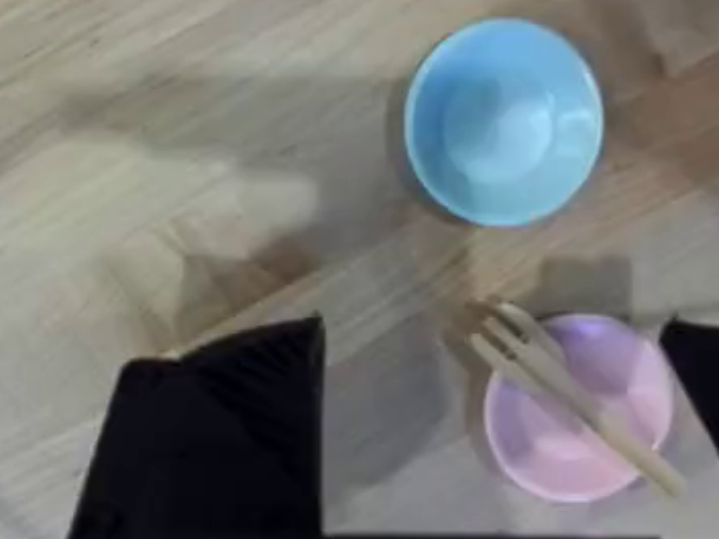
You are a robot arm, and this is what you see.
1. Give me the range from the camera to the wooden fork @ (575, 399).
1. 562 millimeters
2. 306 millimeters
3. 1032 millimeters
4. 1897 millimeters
2
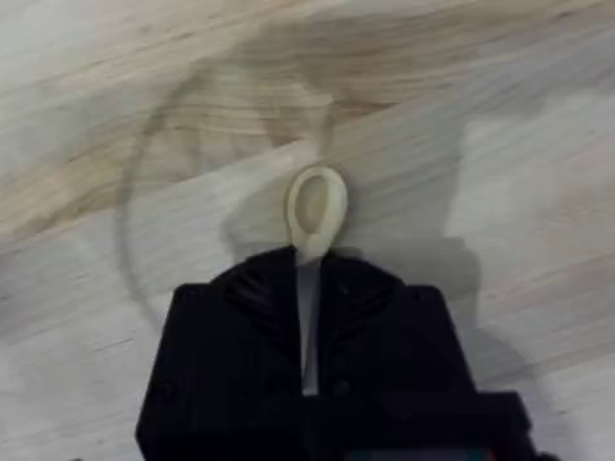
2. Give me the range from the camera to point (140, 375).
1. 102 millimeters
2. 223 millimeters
2
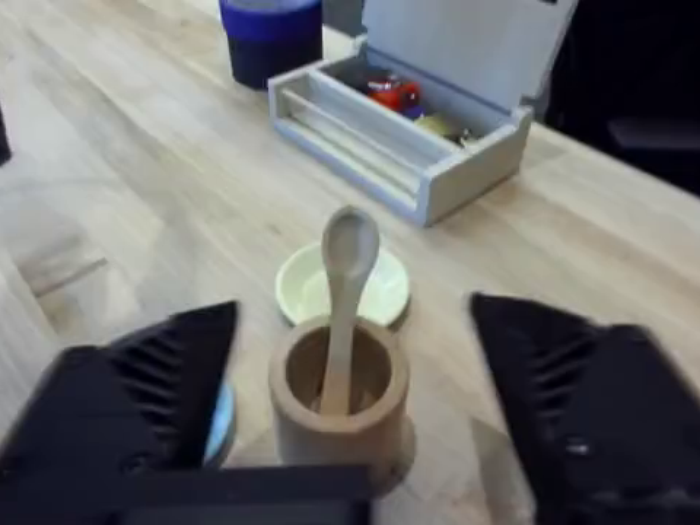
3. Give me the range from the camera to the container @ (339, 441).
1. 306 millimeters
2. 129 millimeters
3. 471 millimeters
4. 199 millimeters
4
